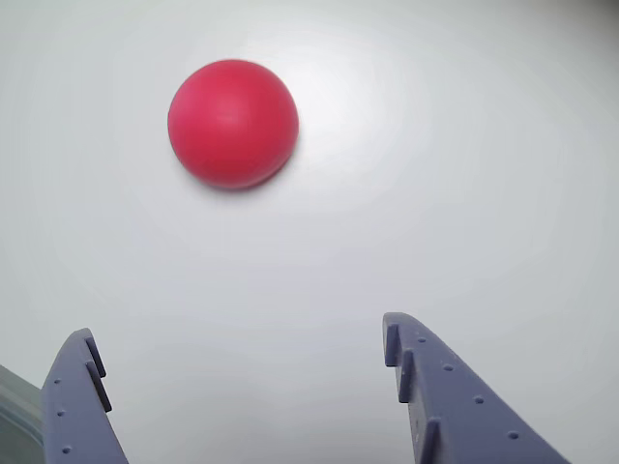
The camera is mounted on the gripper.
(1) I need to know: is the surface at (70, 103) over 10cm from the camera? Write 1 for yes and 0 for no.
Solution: 1
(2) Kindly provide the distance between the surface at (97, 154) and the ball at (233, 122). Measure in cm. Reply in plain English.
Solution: roughly 11.6cm
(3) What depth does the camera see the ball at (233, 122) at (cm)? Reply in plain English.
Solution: The ball at (233, 122) sits about 21.0cm away.
